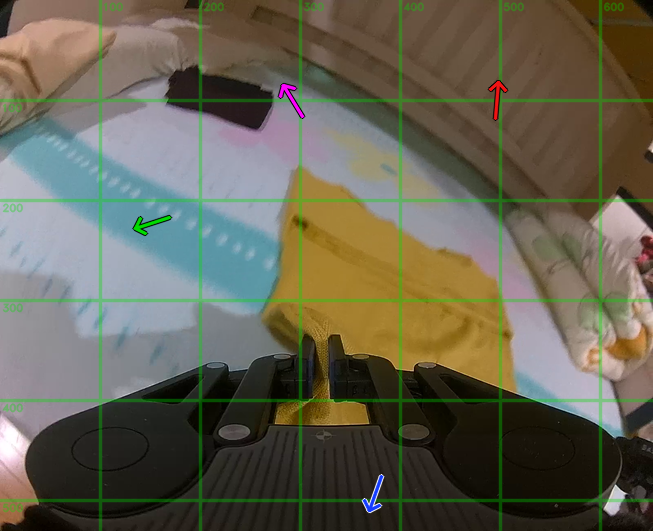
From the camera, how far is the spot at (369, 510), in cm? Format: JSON {"value_cm": 3.9}
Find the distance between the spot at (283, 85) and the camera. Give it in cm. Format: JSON {"value_cm": 75.7}
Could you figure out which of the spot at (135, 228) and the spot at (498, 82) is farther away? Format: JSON {"value": "spot at (498, 82)"}
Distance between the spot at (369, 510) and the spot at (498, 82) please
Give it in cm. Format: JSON {"value_cm": 140.9}
